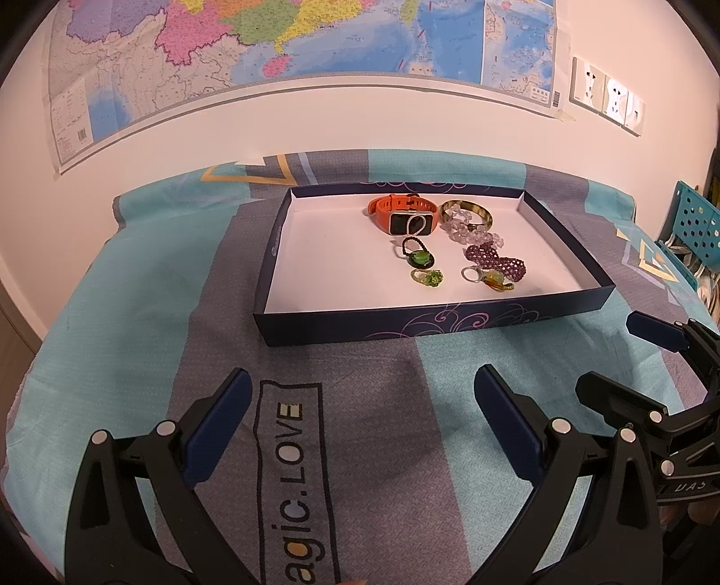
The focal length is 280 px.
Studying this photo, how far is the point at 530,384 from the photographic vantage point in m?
0.150

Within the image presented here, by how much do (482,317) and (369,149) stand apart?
0.281 meters

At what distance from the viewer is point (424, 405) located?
5.77 inches

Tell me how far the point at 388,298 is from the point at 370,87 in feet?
0.927

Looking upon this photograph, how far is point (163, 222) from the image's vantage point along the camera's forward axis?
1.025 feet

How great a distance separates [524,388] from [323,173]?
1.103 feet

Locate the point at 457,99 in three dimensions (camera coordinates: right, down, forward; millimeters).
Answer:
(132, -265, 300)

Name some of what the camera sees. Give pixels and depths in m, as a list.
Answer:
- shallow navy cardboard tray (432, 322): 0.170 m

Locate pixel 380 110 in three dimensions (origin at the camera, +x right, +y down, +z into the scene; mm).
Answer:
(25, -240, 311)

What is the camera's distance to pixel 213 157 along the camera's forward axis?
12.86 inches

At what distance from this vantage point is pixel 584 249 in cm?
21.2

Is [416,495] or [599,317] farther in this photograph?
[599,317]

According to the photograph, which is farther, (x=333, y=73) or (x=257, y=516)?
(x=333, y=73)

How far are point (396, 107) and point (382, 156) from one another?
7.4 cm

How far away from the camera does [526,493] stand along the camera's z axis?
10.0 centimetres

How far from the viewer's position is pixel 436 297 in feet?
0.674

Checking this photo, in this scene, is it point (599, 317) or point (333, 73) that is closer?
point (599, 317)

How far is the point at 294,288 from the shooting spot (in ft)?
0.691
